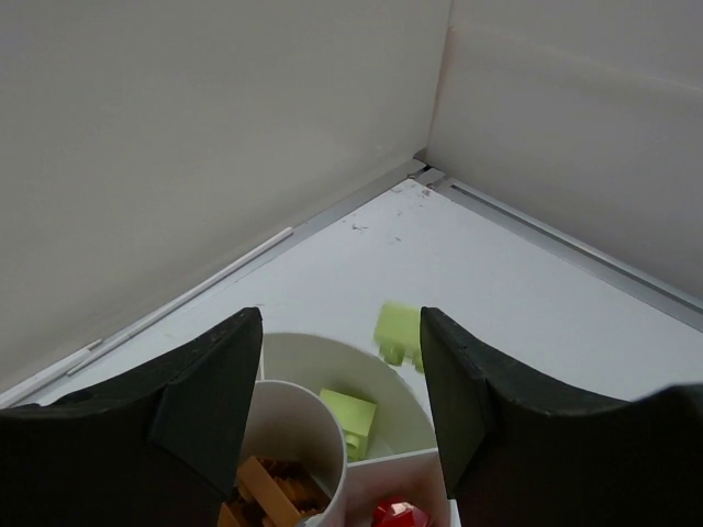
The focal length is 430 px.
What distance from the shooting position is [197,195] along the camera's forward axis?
13.62 inches

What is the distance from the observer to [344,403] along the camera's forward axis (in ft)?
0.766

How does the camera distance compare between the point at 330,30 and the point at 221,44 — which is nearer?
the point at 221,44

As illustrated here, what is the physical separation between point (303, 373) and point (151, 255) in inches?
7.36

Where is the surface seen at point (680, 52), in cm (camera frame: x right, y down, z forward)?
(26.4, -17.6, 34.5)

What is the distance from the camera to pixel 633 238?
1.438 feet

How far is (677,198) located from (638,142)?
0.206 ft

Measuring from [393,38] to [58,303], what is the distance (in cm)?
37.0

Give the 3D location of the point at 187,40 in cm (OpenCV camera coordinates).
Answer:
(-10.8, -14.9, 27.5)

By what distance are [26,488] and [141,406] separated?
0.020m

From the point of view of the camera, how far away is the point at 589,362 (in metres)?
0.328

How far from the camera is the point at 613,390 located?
0.312m

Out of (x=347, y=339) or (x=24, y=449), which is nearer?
(x=24, y=449)

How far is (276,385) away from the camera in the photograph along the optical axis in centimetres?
17.6

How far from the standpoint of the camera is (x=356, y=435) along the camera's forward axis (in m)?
0.222

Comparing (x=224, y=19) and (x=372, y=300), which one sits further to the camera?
(x=372, y=300)

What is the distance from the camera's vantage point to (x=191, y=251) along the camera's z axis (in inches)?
14.68

